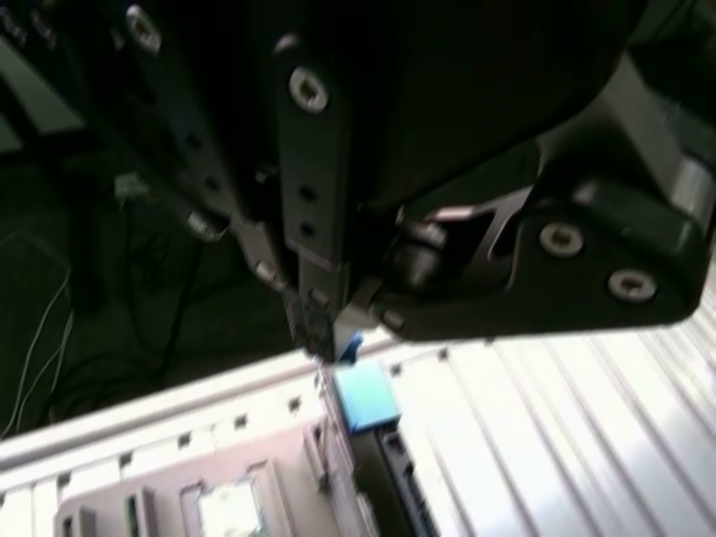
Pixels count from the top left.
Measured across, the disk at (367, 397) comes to 21 mm.
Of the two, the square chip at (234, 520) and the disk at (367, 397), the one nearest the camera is the disk.
